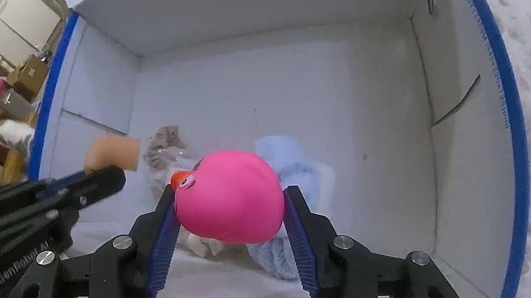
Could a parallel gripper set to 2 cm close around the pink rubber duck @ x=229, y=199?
no
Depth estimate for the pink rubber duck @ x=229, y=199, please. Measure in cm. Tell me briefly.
The pink rubber duck @ x=229, y=199 is at a depth of 9.5 cm.
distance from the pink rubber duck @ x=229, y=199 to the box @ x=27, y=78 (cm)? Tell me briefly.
As the crow flies, the pink rubber duck @ x=229, y=199 to the box @ x=27, y=78 is 224.0 cm.
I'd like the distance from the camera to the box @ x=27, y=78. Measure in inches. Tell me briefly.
The depth of the box @ x=27, y=78 is 63.0 in.
